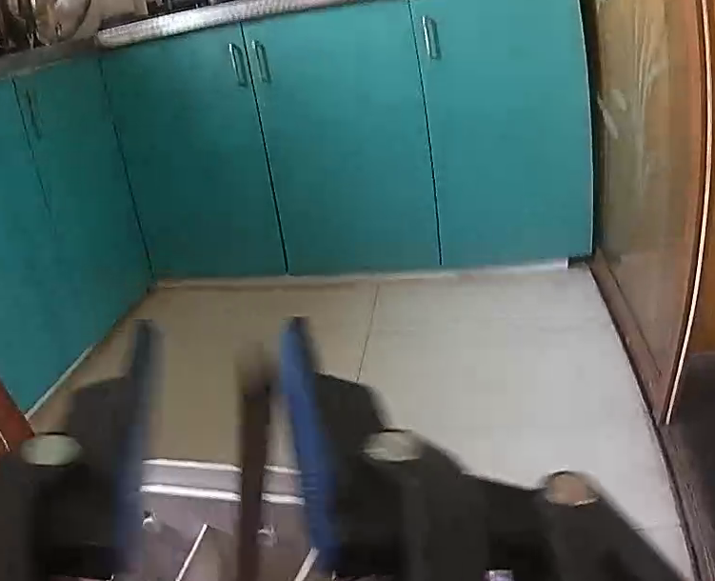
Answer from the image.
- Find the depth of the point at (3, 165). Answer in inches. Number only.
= 40.4
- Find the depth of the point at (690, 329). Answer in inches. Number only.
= 34.4
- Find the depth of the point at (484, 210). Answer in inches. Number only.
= 57.7
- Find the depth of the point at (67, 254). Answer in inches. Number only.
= 49.9
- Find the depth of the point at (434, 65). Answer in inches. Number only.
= 51.0
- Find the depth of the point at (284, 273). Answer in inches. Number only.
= 64.2
